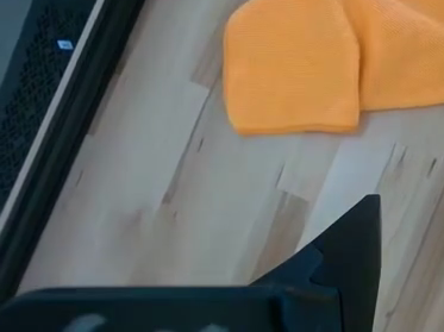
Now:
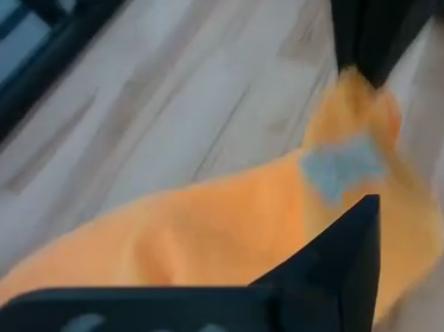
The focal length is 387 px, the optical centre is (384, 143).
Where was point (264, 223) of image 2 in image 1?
out of view
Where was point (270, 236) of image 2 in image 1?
out of view
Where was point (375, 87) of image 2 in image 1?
moved
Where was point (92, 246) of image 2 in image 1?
out of view
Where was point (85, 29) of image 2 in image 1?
out of view
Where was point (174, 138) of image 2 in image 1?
out of view
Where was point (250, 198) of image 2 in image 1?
out of view
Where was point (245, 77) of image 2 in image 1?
out of view
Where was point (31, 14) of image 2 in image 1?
out of view
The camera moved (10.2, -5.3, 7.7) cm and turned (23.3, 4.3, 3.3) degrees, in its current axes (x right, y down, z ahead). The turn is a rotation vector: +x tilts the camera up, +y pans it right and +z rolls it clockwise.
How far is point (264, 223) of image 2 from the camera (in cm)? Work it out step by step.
Match in image 1: out of view, so can't triangulate
Estimated depth: about 29.2 cm
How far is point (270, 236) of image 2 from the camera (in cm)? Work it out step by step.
Match in image 1: out of view, so can't triangulate
Estimated depth: about 28.7 cm
